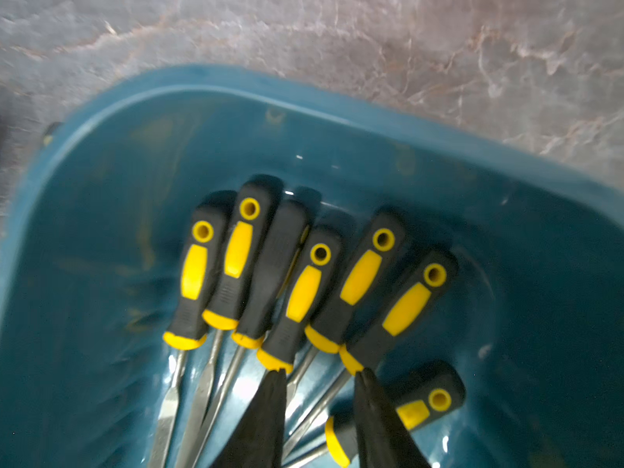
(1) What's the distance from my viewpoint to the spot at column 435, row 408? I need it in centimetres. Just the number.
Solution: 10.1
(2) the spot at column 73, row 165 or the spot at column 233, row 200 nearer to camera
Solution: spot at column 73, row 165
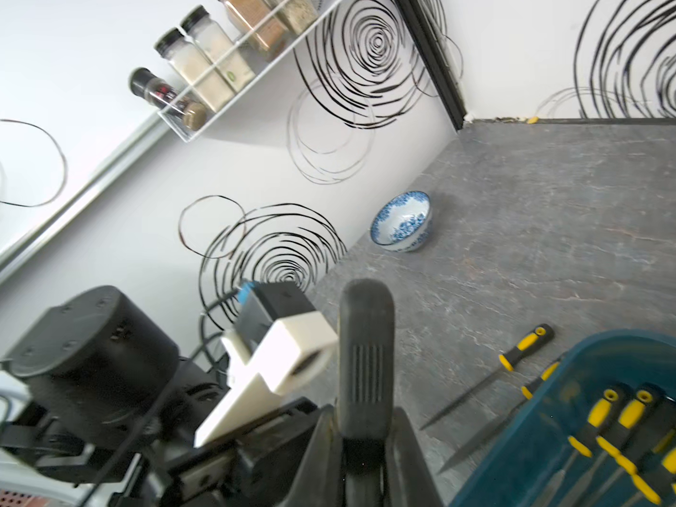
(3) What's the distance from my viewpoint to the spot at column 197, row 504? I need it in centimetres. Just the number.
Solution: 14.2
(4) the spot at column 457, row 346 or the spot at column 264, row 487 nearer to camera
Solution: spot at column 264, row 487
